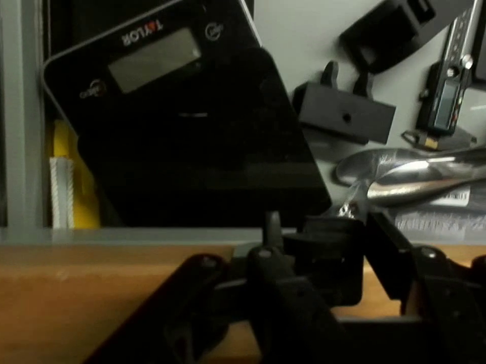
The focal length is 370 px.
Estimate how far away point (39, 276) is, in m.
0.154
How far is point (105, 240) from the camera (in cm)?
19.6
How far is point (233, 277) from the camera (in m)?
0.122
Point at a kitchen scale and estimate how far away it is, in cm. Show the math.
Pixel: (166, 91)
Edge pixels: (95, 178), (284, 89)
Size in pixels = sqrt((284 - 95)^2 + (178 - 89)^2) = 209 px
Real size ≈ 15.0 cm
Depth = focal length * real size / size in pixels = 370 * 15.0 / 209 = 26.6 cm
